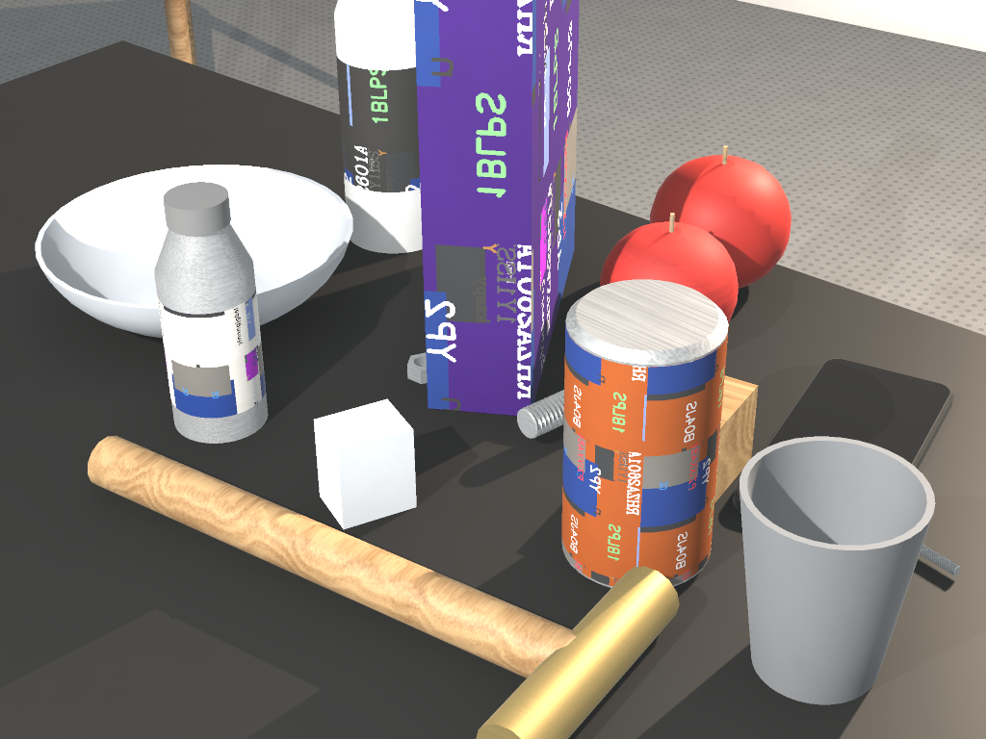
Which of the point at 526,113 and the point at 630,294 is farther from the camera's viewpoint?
the point at 526,113

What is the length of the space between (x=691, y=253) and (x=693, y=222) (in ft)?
0.19

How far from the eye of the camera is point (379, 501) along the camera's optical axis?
0.74 meters

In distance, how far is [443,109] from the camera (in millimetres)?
738

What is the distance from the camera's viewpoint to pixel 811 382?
2.723 feet

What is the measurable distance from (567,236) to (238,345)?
23.0 centimetres

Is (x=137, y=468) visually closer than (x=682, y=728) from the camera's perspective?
No

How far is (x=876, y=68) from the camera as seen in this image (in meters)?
2.97

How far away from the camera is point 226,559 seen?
72.5cm

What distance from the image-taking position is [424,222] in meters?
0.77

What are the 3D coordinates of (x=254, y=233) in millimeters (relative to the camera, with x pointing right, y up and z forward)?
(-141, 81, 965)

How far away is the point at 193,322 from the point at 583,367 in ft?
0.69

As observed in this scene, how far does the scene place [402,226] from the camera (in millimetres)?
961

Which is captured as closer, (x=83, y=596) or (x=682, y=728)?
(x=682, y=728)

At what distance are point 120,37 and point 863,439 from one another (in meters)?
2.61

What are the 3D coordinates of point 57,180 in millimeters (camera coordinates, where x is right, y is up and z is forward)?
(-283, 123, 1060)

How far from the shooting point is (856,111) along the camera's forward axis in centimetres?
280.7
